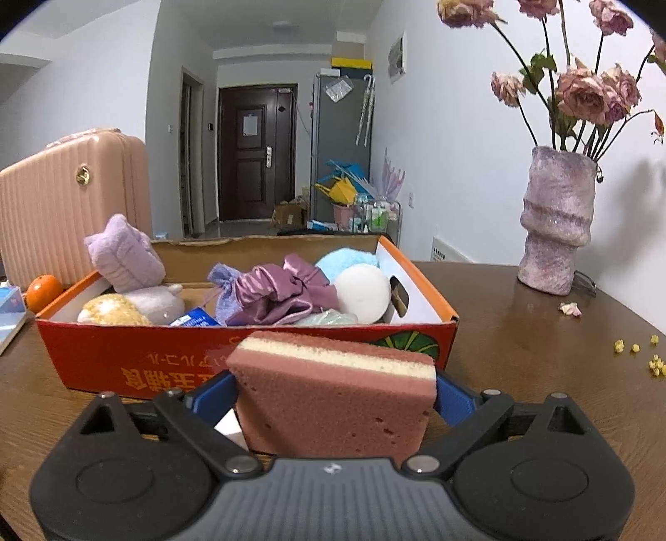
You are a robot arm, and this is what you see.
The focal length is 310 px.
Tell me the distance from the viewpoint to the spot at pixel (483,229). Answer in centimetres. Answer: 100.2 cm
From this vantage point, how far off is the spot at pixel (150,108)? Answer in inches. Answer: 76.6 in
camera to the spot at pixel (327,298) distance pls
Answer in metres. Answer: 0.276 m
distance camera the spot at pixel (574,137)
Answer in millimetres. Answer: 311 mm
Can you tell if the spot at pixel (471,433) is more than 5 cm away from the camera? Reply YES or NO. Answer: YES
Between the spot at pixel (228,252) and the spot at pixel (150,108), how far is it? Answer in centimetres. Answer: 266.6 cm
